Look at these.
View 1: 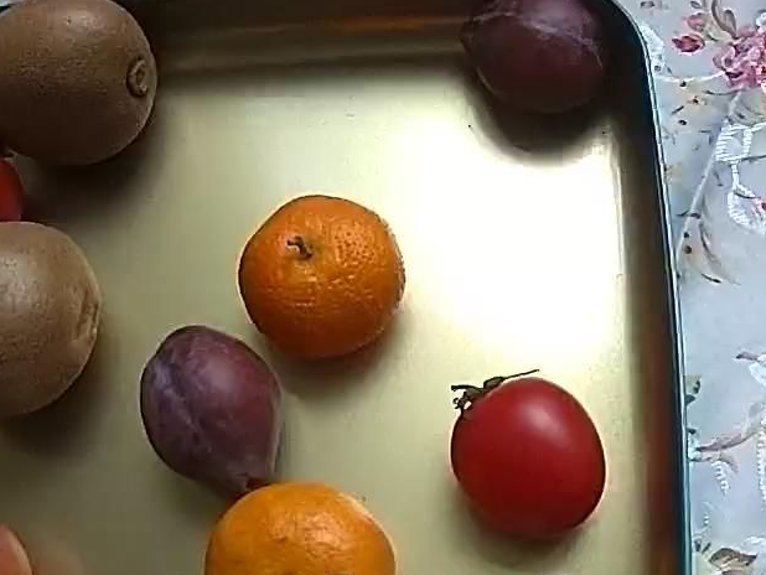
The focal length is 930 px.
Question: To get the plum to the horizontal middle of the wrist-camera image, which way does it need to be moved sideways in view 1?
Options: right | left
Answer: right

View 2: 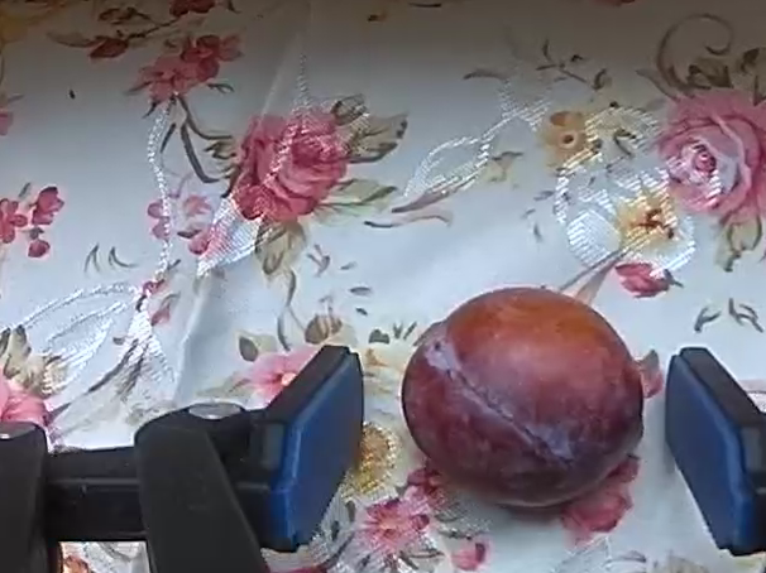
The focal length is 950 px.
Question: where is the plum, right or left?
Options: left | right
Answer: right

